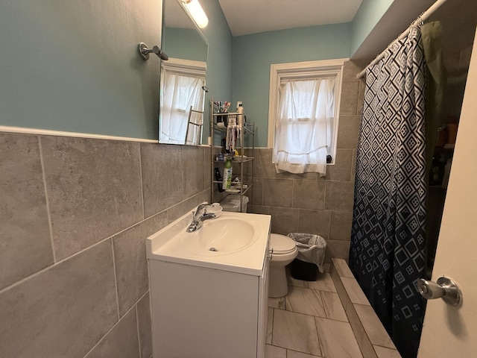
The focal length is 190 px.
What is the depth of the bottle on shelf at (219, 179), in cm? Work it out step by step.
Opposite edges: (215, 167), (222, 192)
Actual size ≈ 21.7 cm
Apparent size = √((222 − 215)² + (192 − 167)²) = 26 px
Distance = focal length × actual size / apparent size = 190 × 21.7 / 26 = 158.6 cm
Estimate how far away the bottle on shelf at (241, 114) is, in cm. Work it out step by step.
Opposite edges: (240, 101), (240, 127)
Actual size ≈ 21.4 cm
Apparent size = 127 − 101 = 26 px
Distance = focal length × actual size / apparent size = 190 × 21.4 / 26 = 156.4 cm
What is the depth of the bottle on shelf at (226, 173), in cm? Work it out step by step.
Opposite edges: (229, 157), (226, 190)
Actual size ≈ 26.7 cm
Apparent size = √((229 − 226)² + (190 − 157)²) = 33 px
Distance = focal length × actual size / apparent size = 190 × 26.7 / 33 = 153.7 cm
